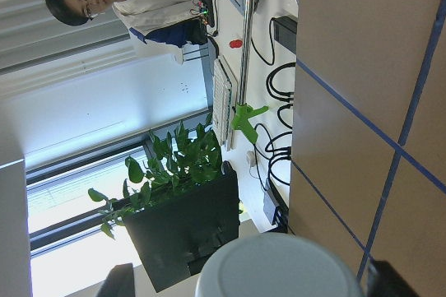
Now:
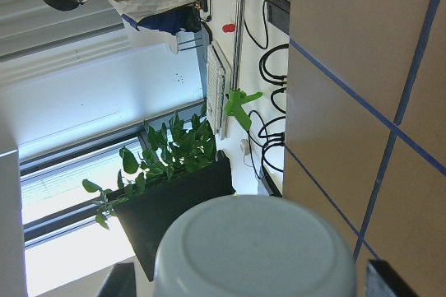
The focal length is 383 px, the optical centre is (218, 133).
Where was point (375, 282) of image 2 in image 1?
on the gripper
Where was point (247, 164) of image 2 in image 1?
[253, 176]
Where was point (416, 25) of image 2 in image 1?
[419, 53]
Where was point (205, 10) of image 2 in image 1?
[212, 25]
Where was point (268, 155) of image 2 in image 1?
[275, 169]
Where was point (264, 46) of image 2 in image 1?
[270, 62]
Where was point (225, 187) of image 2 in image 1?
[232, 199]
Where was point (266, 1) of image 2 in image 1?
[272, 20]
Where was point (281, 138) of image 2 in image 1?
[288, 152]
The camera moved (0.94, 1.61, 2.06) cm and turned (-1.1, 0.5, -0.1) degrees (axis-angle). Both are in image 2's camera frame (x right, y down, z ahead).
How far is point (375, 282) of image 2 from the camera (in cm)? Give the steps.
Match in image 1: it moves with the camera, so can't triangulate
Depth: about 13.4 cm
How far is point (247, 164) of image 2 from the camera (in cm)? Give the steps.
Match in image 1: (253, 176)
Lens distortion: small
Corrected for the turn = (253, 176) rotated by (1.1, -0.5, 0.1) degrees = (249, 169)
Parallax in y = 169 - 164 = 5 px, too small to triangulate
Depth: about 134.6 cm
